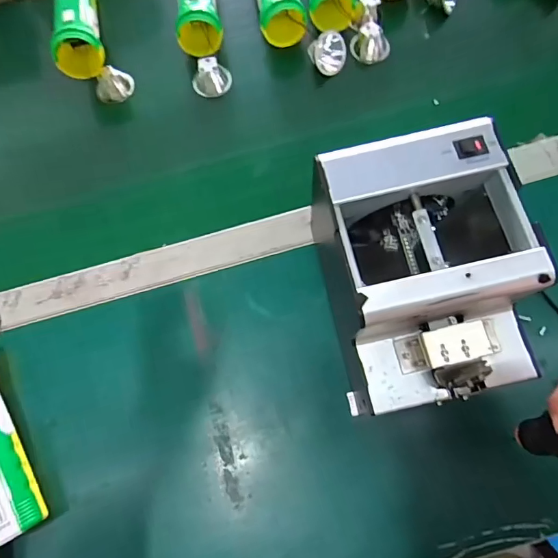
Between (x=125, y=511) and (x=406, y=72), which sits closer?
(x=125, y=511)

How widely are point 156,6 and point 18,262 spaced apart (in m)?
0.368

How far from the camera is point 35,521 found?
35.8 centimetres

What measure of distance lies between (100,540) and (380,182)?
37.9 centimetres

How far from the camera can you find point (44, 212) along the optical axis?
1.796ft

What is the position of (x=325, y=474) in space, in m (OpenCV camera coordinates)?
(0.041, 0.174, 0.384)

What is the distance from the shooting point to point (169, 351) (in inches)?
15.99

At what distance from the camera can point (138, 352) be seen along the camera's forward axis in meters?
0.405

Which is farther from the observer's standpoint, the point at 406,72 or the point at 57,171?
the point at 57,171

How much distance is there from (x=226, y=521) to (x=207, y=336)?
0.160m

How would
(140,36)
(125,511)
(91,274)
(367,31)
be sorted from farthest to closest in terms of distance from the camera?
(140,36)
(367,31)
(91,274)
(125,511)

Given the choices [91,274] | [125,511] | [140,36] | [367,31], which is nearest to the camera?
[125,511]

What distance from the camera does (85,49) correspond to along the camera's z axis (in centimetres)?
46.4

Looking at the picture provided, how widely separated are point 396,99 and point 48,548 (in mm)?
566

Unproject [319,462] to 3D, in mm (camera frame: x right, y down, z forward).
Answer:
(36, 164, 388)

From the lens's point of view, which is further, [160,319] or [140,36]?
[140,36]

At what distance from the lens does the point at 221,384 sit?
40.6 centimetres

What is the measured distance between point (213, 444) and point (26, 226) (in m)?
0.365

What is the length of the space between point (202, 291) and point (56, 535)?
247 mm

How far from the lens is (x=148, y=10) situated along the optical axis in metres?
0.541

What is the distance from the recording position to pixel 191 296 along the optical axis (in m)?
0.408

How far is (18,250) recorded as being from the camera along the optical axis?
0.525 metres

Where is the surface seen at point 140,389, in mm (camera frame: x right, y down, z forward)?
(-129, 103, 401)
